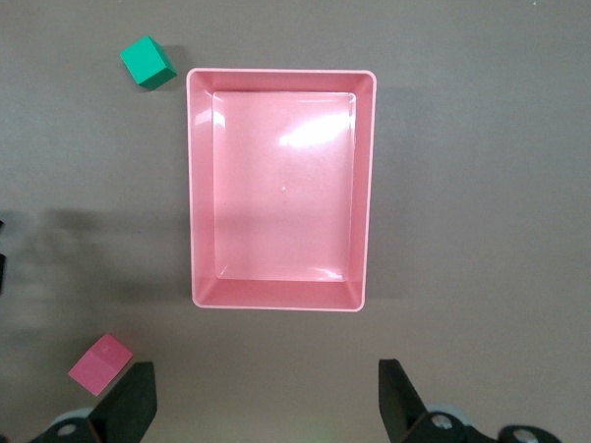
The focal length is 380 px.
Q1. Depth reading at point (158, 12)?
A1. 0.560 metres

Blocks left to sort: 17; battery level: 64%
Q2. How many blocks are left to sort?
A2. 17 blocks

Q3. Let me know the depth of point (305, 411).
A3. 0.665 metres

Q4. What's the camera depth reading for the bin at (201, 187)?
A4. 0.545 metres

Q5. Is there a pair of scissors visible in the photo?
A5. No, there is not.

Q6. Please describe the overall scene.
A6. A rectangular pink bin rests on a plain grey surface, with a green block and a pink block lying outside it. Dark gripper fingers are visible along the lower edge of the view, and soft shadows fall across the left side.

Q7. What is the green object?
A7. It is a small green block shaped like a cube.

Q8. Is point (479, 270) nearer the camera than point (283, 81), or is it the reverse?
A8. point (283, 81)

